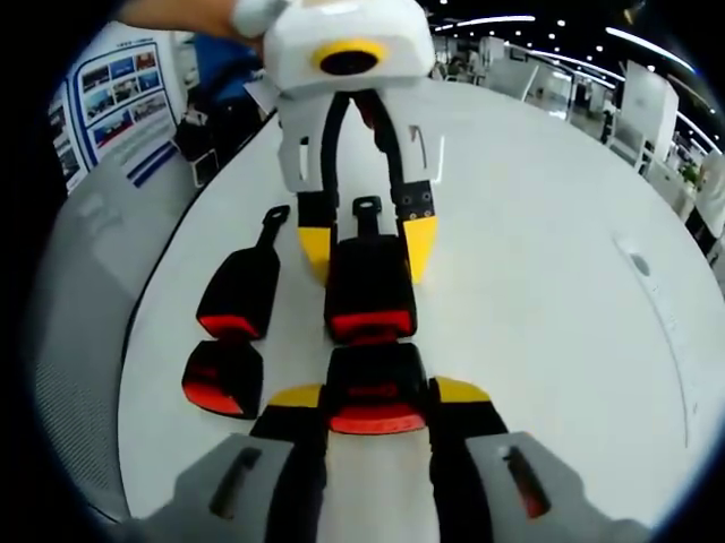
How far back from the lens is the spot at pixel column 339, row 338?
Approx. 0.13 meters
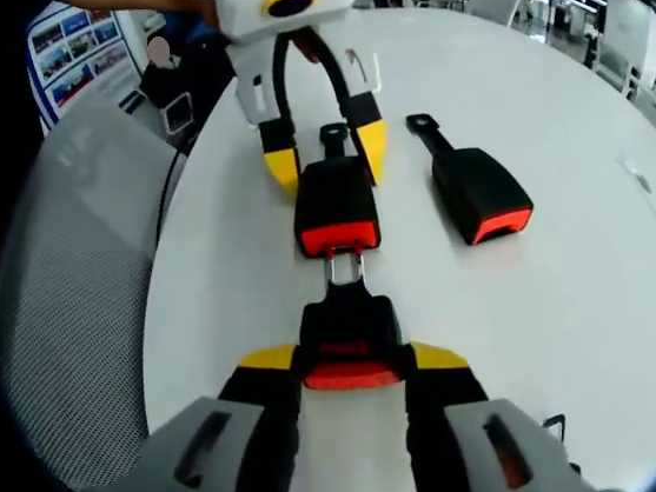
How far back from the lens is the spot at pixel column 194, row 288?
Approx. 0.17 meters
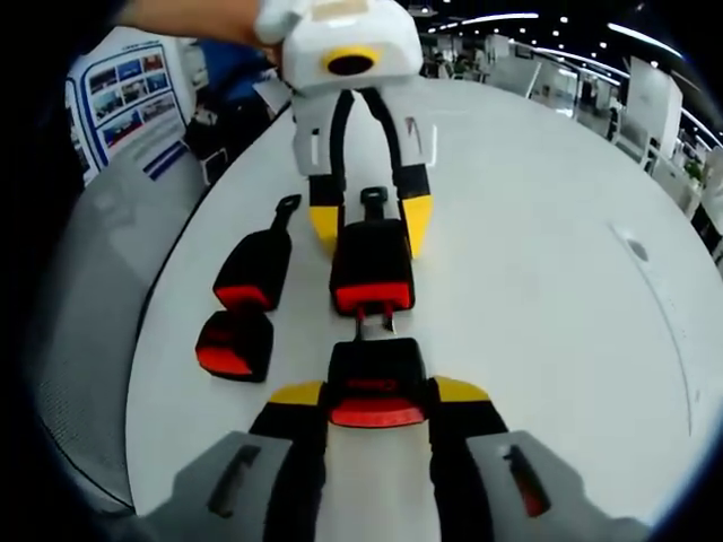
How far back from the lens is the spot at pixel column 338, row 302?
Approx. 0.15 meters
